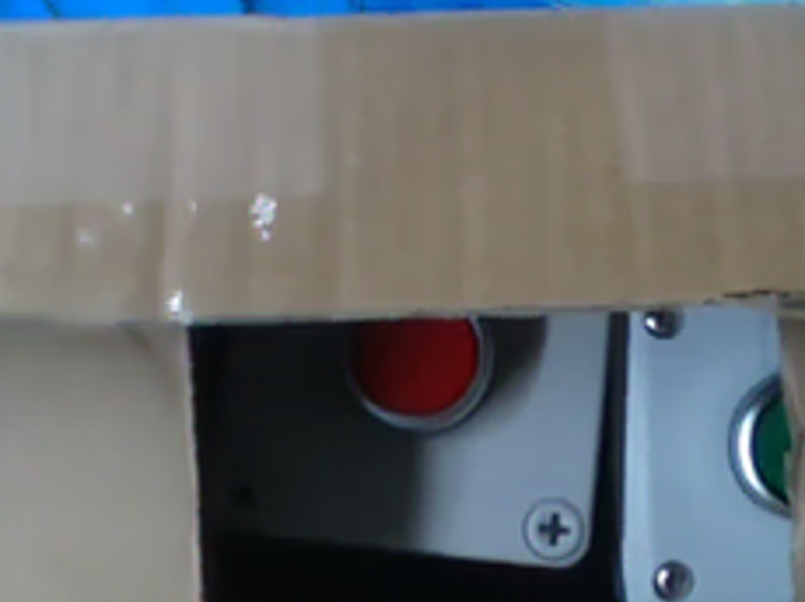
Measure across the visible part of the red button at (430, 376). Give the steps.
Physical span ~ 2.6 cm
Opposite edges: (351, 376), (491, 376)
Span in the image = 491 - 351 = 140 px
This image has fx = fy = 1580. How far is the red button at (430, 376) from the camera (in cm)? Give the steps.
Depth = focal length * physical span / span in the image = 1580 * 2.6 / 140 = 29.3 cm
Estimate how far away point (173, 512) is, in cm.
24.3
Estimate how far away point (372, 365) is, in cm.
29.6
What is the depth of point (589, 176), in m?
0.242
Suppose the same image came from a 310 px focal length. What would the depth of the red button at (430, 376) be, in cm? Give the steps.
Depth = focal length * physical span / span in the image = 310 * 2.6 / 140 = 5.8 cm
